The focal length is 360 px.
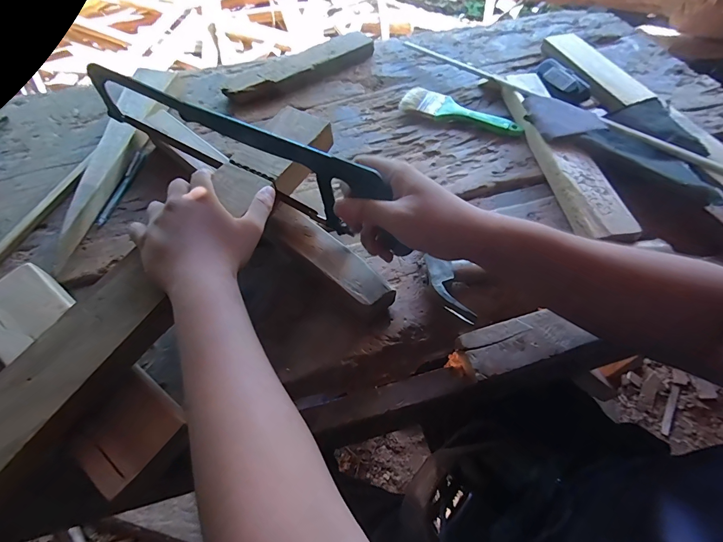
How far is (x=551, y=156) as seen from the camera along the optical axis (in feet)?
1.596

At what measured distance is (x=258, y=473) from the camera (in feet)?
0.650

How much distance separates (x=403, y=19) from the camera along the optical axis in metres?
2.058

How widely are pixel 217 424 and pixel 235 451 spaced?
0.022m

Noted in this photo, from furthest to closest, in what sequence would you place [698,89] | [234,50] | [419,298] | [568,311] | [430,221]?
[234,50], [698,89], [419,298], [568,311], [430,221]

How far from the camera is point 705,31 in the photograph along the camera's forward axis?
1.088 metres

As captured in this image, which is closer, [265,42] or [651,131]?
[651,131]

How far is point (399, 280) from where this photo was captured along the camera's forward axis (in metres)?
0.429

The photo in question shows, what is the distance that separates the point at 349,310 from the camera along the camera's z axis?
0.394 meters

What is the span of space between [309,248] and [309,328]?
0.287 ft

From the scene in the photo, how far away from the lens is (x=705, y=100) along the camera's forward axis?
58.9 centimetres

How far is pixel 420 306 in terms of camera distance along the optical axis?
404 millimetres

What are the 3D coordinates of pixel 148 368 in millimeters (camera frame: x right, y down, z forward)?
(-223, 102, 377)

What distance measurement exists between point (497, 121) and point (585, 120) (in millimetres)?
119

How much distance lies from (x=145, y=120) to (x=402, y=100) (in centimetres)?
39.5

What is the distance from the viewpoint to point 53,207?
0.498 metres

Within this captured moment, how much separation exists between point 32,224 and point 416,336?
0.526 meters

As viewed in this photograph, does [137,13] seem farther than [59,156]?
Yes

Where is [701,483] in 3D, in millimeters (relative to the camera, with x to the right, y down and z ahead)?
(217, 136, 230)

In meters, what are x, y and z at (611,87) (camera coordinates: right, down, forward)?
(0.391, -0.286, 0.564)

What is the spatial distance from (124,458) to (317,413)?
167 millimetres

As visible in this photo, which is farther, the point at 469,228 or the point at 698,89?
the point at 698,89

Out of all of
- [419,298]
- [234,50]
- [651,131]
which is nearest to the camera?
[419,298]
